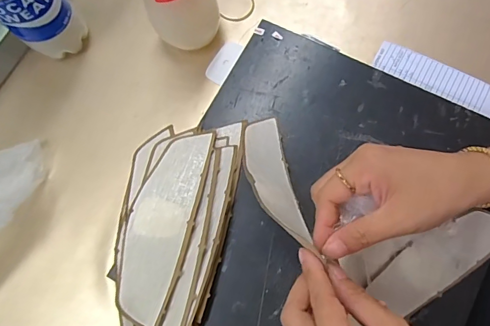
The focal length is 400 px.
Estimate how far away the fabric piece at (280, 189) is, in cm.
34.2
